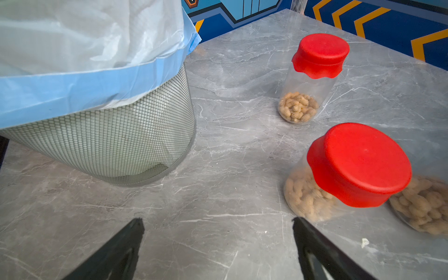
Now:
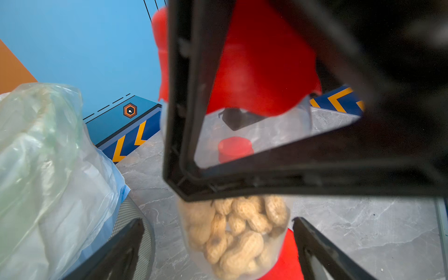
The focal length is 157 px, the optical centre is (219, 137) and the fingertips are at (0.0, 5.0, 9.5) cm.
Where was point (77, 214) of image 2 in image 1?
[157, 16]
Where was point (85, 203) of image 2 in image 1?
[164, 11]
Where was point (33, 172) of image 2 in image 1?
out of view
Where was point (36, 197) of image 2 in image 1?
out of view
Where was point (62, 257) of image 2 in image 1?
[140, 49]
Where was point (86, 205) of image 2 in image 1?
[165, 15]
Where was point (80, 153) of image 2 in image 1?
out of view
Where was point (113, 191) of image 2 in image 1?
[184, 34]
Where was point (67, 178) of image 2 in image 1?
out of view
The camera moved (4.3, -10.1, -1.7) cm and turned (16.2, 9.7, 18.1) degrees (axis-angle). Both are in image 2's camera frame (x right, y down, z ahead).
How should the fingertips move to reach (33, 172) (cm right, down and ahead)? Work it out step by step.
Match in image 1: out of view, so can't triangulate
Estimated depth ≈ 10.9 cm
Right of the camera ≈ -13.0 cm
Down from the camera ≈ 2.3 cm
Offset = (right, down, depth) - fingertips = (-13.0, 2.3, 10.9) - (0.0, 5.0, 9.5) = (-13.0, -2.7, 1.4) cm
Between the fingers? no
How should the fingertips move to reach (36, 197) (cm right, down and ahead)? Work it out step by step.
Match in image 1: out of view, so can't triangulate
Estimated depth ≈ 10.8 cm
Right of the camera ≈ -12.6 cm
Down from the camera ≈ 3.9 cm
Offset = (right, down, depth) - fingertips = (-12.6, 3.9, 10.8) - (0.0, 5.0, 9.5) = (-12.6, -1.1, 1.3) cm
Between the fingers? no
